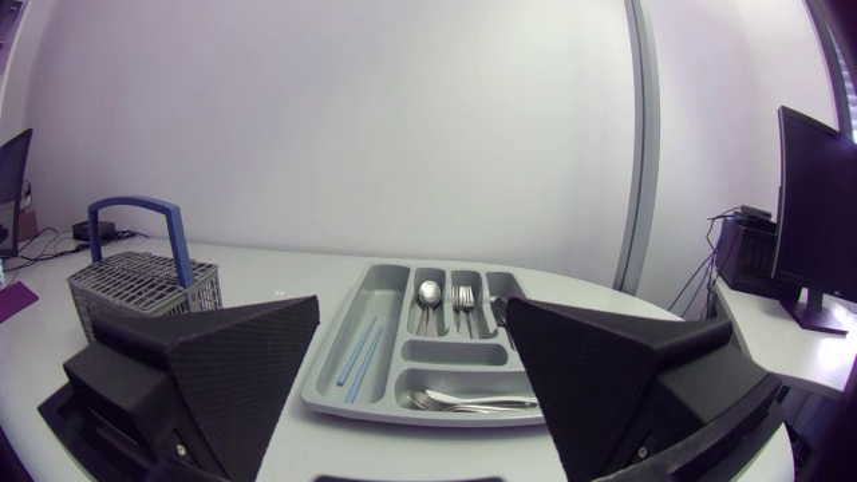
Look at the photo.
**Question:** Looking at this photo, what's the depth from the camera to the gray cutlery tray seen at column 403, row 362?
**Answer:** 12.1 in

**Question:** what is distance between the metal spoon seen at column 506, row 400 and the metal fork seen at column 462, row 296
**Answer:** 10.2 in

